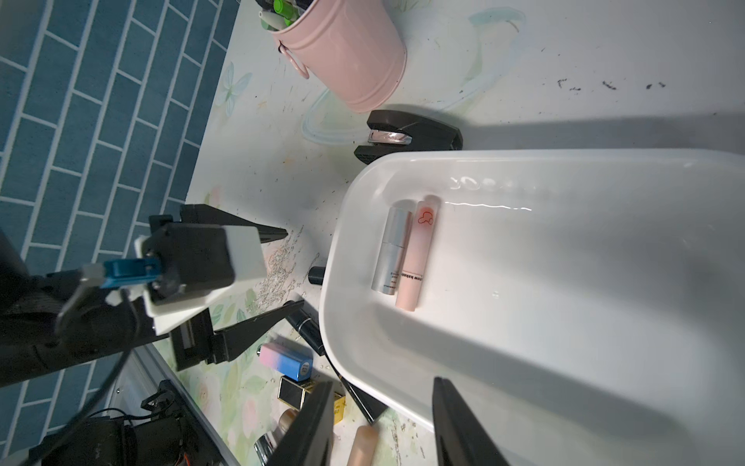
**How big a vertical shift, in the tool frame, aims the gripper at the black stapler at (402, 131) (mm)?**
up by 63

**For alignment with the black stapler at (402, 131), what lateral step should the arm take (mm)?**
right by 24

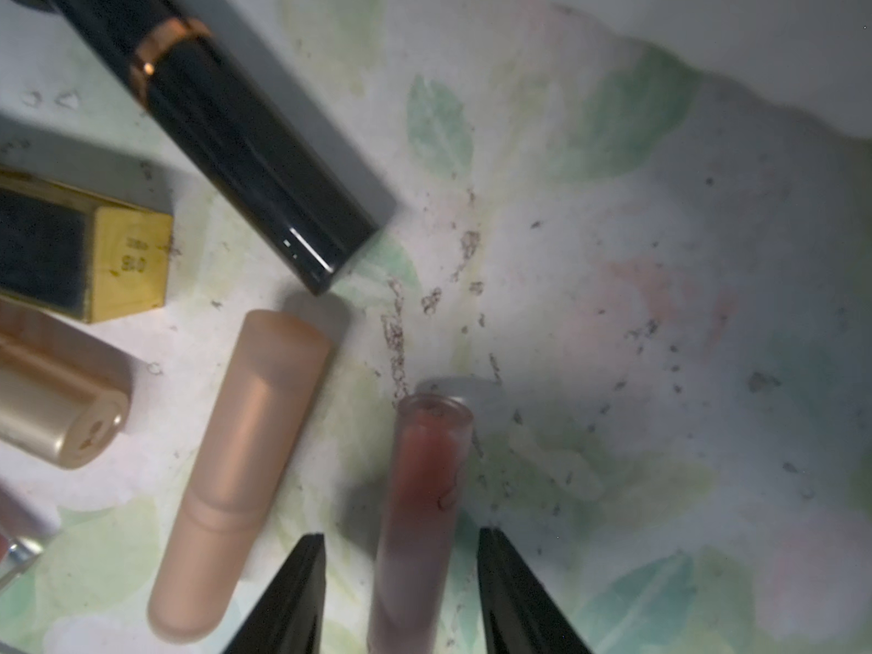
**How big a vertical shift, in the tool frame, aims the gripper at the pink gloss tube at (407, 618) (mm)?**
down by 8

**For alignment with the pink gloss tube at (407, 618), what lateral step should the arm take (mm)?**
right by 3

